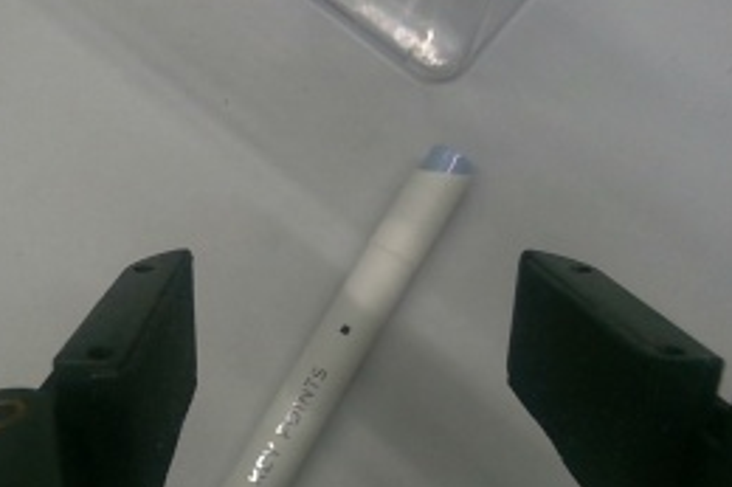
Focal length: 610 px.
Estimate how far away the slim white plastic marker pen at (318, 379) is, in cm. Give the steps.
True size ≈ 1.2 cm
Opposite edges: (295, 366), (341, 393)
Size in pixels = √((341 − 295)² + (393 − 366)²) = 53 px
Depth = focal length × true size / size in pixels = 610 × 1.2 / 53 = 13.8 cm
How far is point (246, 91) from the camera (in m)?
0.157
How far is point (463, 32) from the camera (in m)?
0.154
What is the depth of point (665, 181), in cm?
14.5
